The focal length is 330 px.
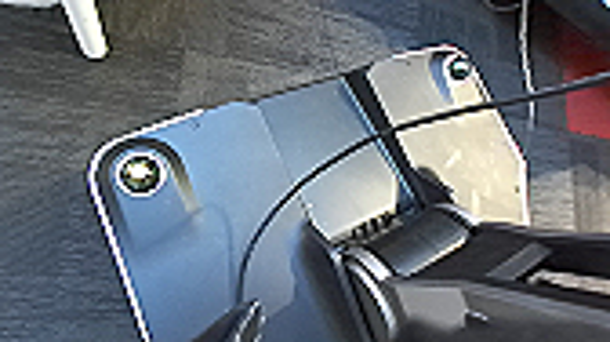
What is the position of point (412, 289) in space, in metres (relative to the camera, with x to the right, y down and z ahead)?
(0.114, 0.112, 0.333)

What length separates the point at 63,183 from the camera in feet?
2.022

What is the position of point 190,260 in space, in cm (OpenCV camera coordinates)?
(-13.5, 9.8, 39.9)

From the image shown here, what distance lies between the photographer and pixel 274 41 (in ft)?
2.660

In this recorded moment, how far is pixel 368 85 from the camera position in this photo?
548 mm

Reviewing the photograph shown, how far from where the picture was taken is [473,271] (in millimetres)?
326

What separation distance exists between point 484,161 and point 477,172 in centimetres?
3.0

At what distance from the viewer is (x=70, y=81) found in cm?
64.2

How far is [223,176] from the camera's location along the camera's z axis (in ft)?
1.427

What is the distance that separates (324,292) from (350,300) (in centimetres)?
3.9

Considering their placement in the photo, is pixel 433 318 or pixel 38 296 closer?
pixel 433 318

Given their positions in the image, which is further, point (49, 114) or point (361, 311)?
point (49, 114)

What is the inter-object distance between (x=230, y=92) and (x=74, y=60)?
0.312m

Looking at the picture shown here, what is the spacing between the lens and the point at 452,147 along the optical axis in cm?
56.5

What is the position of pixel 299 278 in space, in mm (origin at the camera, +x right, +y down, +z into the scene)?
(-2, 131, 434)

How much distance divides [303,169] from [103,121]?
43.9 centimetres

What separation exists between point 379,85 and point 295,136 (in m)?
0.168

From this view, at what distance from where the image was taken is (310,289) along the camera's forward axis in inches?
17.12

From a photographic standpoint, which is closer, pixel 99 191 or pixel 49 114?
pixel 99 191

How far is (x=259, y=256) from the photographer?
0.426m

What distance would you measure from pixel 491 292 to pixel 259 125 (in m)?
0.340
